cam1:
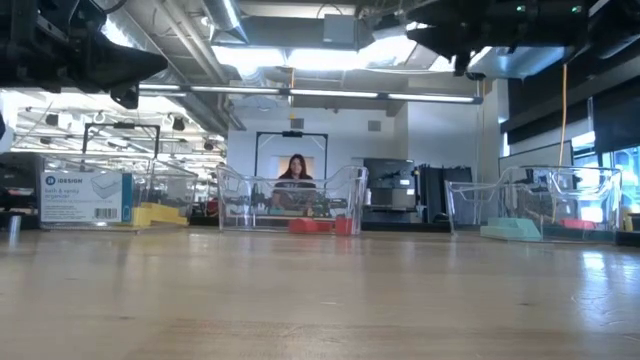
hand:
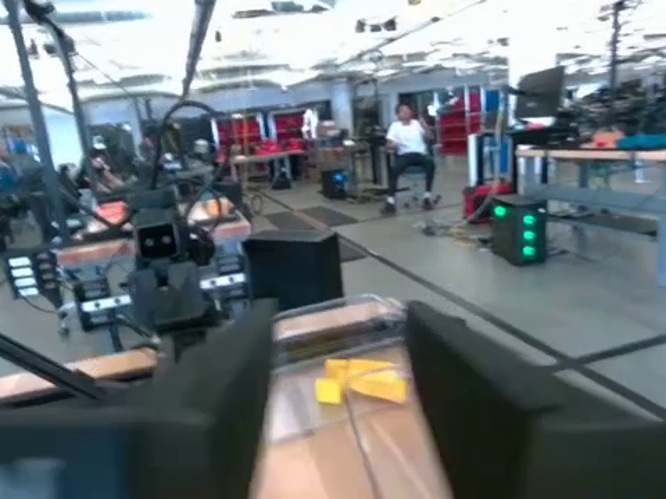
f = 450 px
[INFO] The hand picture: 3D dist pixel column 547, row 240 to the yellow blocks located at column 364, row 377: 3.2 m
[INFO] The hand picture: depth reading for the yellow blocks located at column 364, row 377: 0.6 m
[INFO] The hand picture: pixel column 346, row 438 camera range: 0.5 m
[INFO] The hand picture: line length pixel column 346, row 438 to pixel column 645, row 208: 3.1 m
